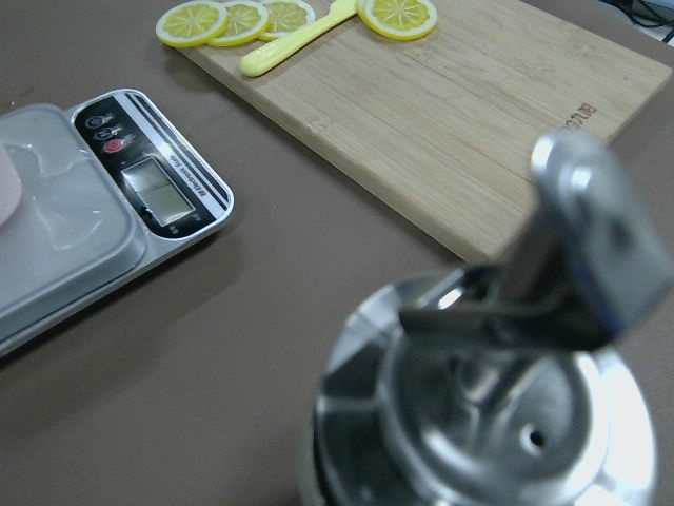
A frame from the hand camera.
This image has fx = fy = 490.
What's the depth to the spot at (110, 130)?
316 mm
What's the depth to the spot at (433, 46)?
374 mm
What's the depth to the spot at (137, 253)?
255 mm
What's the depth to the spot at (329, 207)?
308 mm
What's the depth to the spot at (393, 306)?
82 mm
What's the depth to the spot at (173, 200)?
283 mm
